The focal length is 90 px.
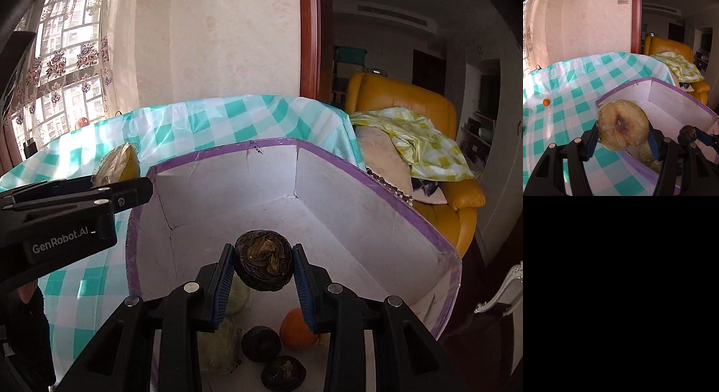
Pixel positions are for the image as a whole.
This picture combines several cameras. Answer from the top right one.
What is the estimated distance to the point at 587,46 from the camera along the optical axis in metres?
0.754

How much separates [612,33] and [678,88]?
2.226 feet

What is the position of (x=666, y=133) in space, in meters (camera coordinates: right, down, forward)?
(0.151, 0.117, 0.268)

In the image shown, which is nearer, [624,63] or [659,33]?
[624,63]

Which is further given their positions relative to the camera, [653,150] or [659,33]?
[659,33]

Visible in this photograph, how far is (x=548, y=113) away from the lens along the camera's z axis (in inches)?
12.83

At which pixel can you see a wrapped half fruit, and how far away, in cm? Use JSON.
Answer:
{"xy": [622, 127], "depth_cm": 9.8}

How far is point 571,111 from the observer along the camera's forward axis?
0.342 meters

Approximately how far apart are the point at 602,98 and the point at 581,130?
0.471 feet

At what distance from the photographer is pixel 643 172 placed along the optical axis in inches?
4.87

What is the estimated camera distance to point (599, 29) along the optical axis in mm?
637

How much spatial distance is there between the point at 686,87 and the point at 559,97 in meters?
1.111

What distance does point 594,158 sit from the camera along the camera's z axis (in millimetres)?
207

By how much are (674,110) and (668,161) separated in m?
0.311

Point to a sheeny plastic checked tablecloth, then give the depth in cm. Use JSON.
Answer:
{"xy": [570, 93], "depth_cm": 42.6}

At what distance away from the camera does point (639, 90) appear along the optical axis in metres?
0.339

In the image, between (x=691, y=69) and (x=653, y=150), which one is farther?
(x=691, y=69)

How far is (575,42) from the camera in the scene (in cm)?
74.2

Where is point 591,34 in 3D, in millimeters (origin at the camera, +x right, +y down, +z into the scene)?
(-274, -577, 676)
